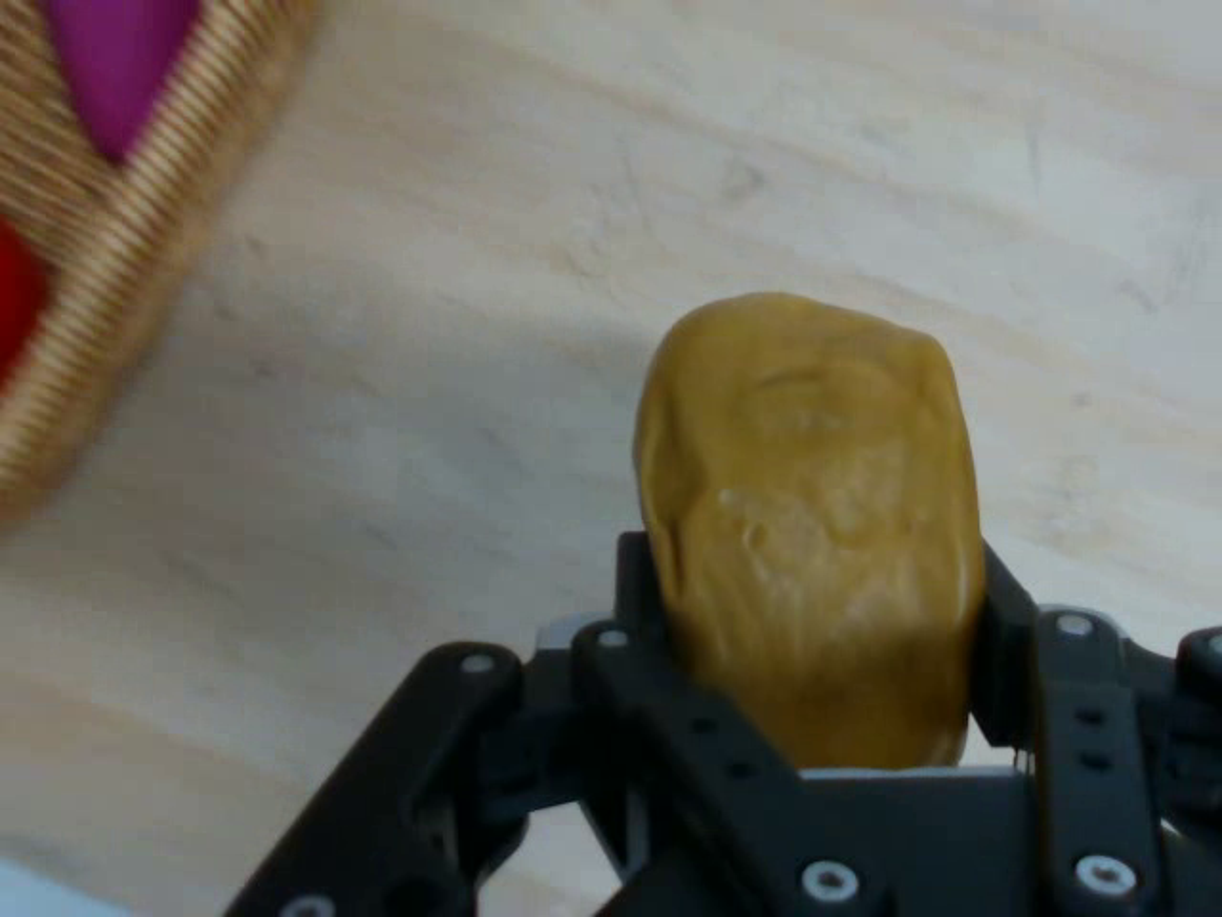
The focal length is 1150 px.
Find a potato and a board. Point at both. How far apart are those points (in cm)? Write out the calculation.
Potato: pixel (812, 526), depth ≈ 15.6 cm
Board: pixel (573, 342), depth ≈ 27.7 cm
Offset in the image plane ≈ 5.2 cm
Depth offset = 27.7 − 15.6 = 12.1 cm
Distance = √(offset in the image plane² + depth offset²) = √(5.2² + 12.1²) = 13.2 cm
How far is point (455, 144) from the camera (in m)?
0.28
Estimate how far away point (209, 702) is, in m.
0.27
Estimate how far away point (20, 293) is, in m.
0.25
